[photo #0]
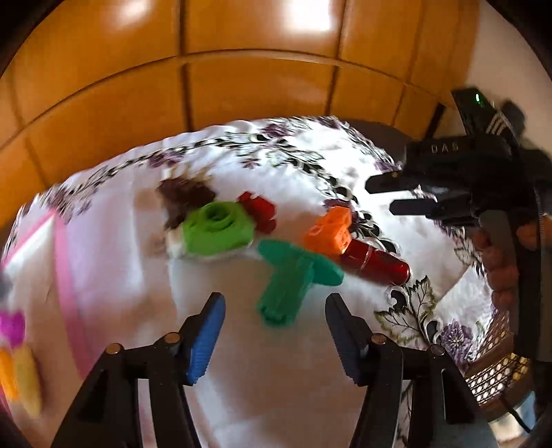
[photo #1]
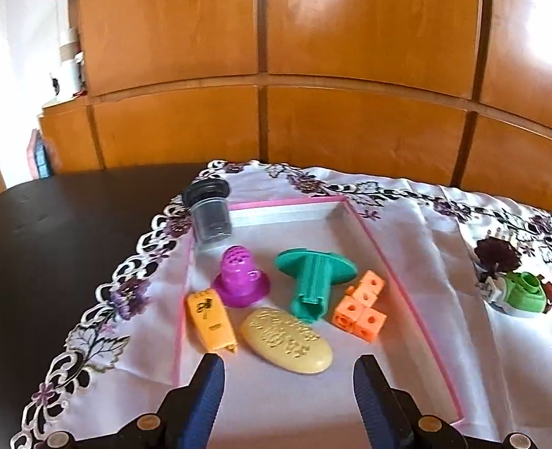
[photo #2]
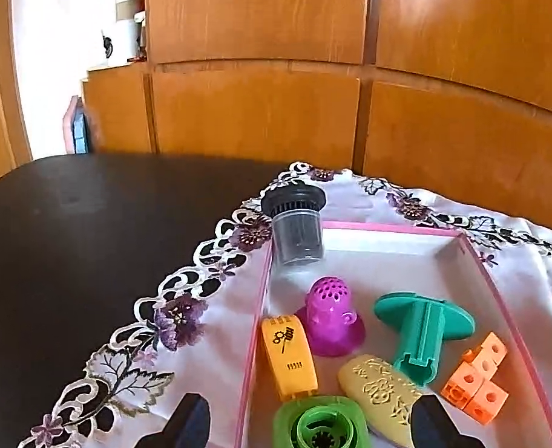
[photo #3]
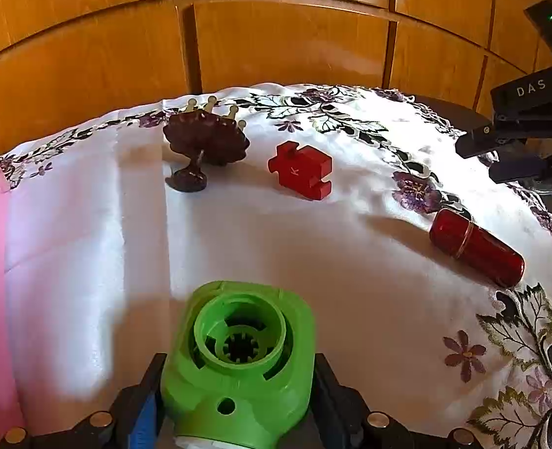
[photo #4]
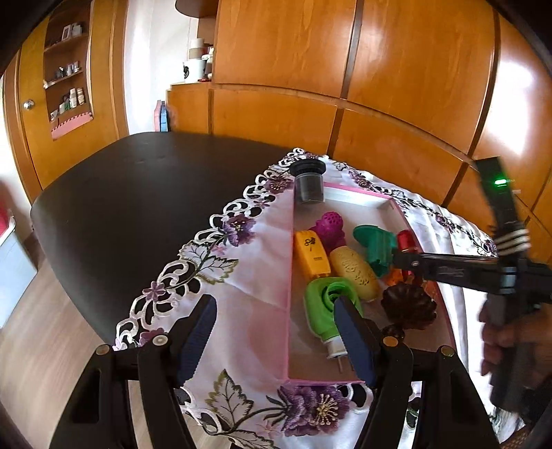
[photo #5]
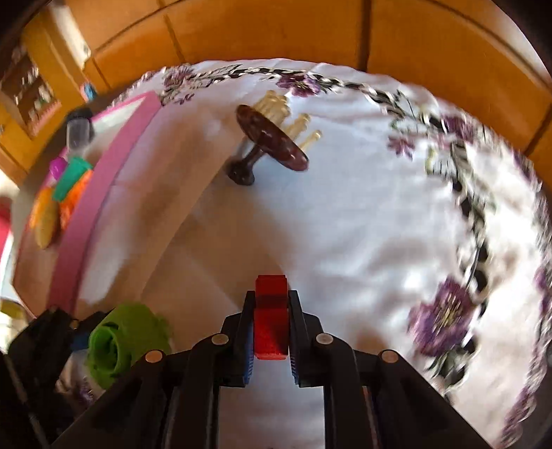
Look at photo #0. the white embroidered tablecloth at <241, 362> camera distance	137 millimetres.
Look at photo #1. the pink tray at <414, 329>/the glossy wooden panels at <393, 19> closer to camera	The pink tray.
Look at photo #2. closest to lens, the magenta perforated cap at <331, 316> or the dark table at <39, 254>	The magenta perforated cap.
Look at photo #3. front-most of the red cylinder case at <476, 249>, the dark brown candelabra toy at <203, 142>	The red cylinder case.
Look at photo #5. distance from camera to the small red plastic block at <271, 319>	93 millimetres.
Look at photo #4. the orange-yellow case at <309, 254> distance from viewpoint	221 millimetres.
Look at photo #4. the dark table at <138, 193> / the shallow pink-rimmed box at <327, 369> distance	409 millimetres.
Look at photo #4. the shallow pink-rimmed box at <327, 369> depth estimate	160 millimetres.
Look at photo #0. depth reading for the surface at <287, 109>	467 millimetres.
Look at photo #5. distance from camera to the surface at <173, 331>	114 millimetres.
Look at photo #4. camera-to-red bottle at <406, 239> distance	210 millimetres.
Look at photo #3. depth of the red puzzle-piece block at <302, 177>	210 millimetres.
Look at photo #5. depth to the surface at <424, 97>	202 millimetres.
